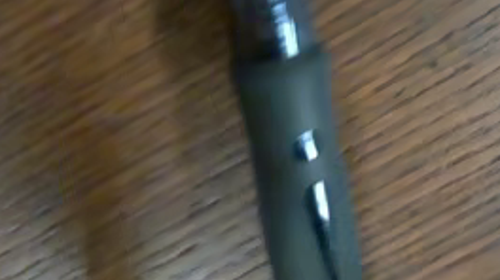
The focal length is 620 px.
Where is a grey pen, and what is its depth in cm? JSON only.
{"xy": [283, 61], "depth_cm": 7.0}
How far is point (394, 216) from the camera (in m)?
0.088
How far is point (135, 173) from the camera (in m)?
0.080
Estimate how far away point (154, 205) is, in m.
0.083
